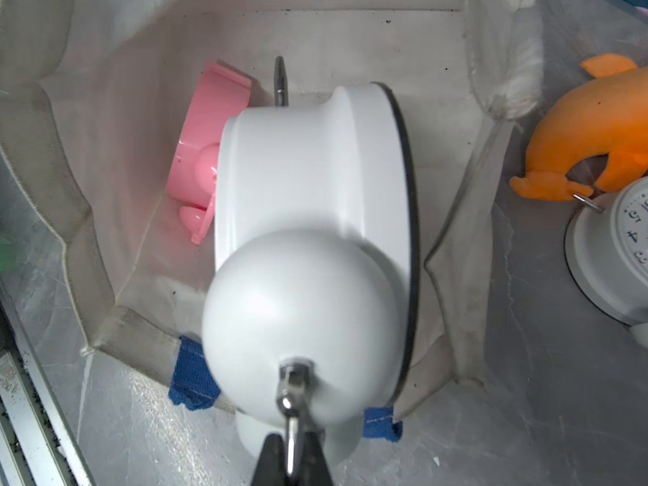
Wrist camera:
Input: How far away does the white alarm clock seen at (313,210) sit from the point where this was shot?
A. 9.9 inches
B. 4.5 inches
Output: B. 4.5 inches
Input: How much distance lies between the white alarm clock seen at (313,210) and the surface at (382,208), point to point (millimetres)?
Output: 21 millimetres
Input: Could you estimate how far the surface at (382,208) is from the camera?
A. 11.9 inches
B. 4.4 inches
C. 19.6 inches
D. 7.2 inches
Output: B. 4.4 inches
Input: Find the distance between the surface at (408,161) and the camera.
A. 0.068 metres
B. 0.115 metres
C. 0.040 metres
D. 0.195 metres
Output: B. 0.115 metres
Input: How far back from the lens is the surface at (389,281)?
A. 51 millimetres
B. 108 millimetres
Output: B. 108 millimetres
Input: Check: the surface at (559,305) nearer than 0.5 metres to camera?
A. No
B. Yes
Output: B. Yes
